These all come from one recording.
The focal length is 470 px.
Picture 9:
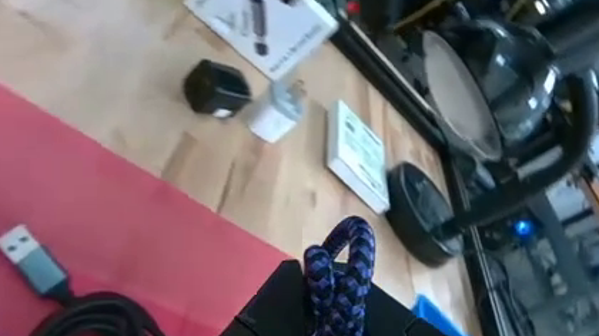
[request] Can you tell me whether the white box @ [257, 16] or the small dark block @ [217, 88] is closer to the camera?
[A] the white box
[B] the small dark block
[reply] B
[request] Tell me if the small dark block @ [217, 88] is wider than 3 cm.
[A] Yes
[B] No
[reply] A
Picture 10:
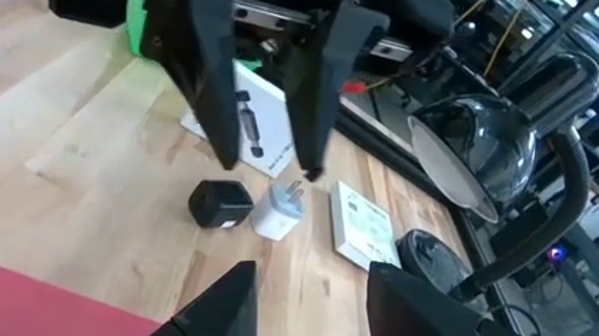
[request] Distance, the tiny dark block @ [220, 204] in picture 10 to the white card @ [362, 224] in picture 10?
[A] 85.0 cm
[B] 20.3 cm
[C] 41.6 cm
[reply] B
